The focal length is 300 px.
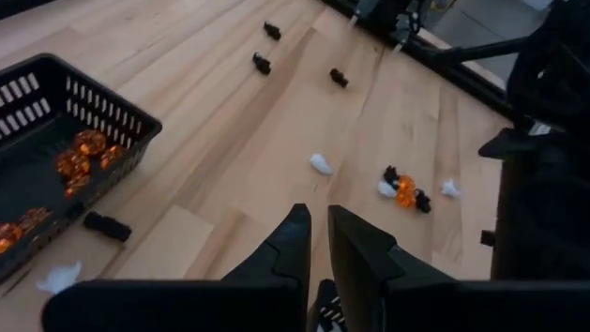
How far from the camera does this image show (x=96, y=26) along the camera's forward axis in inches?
13.84

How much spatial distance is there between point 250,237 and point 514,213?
204mm

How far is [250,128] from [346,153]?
12.7 cm

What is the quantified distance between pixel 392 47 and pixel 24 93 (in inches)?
23.61

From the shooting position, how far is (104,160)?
258mm

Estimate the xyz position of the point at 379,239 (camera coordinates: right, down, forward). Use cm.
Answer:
(2.1, 1.9, 7.6)

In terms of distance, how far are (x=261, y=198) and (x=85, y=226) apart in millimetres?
148

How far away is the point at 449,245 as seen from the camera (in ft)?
1.215

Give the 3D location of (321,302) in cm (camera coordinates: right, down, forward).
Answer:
(2.0, 10.5, 23.1)

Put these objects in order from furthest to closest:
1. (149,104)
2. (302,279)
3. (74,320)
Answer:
1. (149,104)
2. (302,279)
3. (74,320)

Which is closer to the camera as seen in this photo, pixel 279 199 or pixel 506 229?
pixel 506 229

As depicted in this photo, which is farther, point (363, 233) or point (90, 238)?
point (90, 238)

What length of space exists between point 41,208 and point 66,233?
2.5 centimetres

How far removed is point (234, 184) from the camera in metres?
0.304

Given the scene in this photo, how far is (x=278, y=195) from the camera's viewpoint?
1.039 feet

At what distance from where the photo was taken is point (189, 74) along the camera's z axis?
36.5 centimetres

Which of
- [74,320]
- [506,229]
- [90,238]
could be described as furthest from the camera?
[90,238]

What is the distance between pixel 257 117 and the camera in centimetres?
36.8

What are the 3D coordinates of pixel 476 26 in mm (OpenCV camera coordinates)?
(2426, -1865, 4024)

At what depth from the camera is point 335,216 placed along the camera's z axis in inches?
3.77

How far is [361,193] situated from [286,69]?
21.2 centimetres

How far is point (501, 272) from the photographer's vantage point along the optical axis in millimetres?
196

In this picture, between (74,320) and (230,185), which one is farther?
(230,185)
